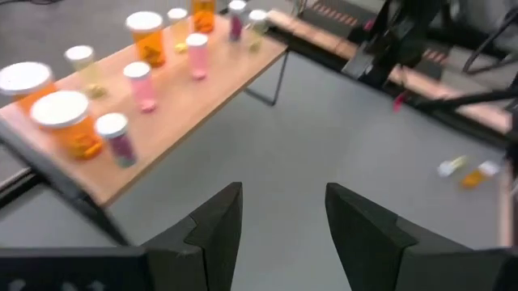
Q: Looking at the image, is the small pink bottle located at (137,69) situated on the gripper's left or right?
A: Left.
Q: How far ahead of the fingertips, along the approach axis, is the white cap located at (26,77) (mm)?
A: 175 mm.
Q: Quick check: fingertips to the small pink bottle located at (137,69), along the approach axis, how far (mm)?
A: 218 mm.
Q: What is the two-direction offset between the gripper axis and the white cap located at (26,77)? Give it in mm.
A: 250 mm left and 33 mm up.
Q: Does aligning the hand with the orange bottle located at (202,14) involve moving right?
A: No.
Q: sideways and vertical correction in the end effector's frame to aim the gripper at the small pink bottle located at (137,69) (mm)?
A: 154 mm left and 37 mm up.
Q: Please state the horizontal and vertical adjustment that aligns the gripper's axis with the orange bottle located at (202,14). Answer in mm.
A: 113 mm left and 118 mm up.
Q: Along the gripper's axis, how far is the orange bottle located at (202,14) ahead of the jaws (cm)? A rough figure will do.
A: 41 cm.
